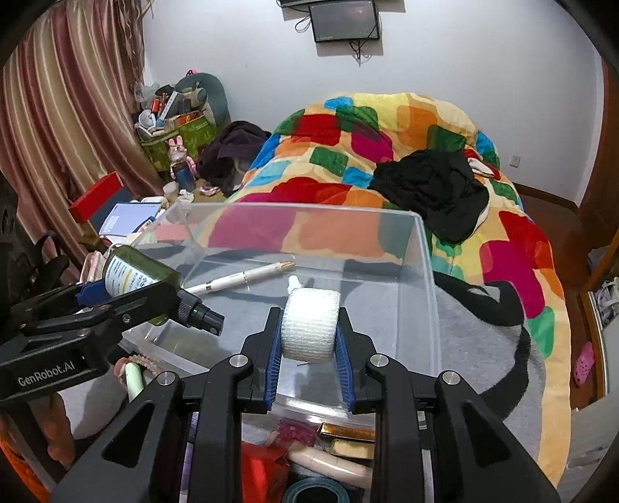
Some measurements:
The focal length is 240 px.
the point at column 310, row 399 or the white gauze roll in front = white gauze roll
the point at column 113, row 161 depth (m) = 1.24
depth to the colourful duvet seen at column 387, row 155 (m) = 0.65
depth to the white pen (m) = 0.23
